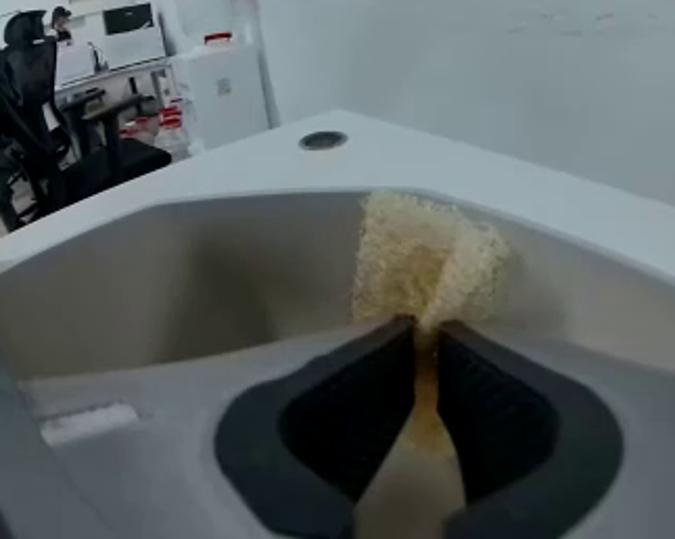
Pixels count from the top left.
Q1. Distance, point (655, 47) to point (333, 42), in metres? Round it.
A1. 0.78 m.

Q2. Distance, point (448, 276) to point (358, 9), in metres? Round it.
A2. 0.80 m.

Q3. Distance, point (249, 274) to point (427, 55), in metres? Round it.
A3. 0.62 m.

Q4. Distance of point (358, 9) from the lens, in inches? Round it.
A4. 24 in.

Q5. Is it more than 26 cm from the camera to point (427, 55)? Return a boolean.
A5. True

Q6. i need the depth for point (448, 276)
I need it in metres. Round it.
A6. 0.11 m.

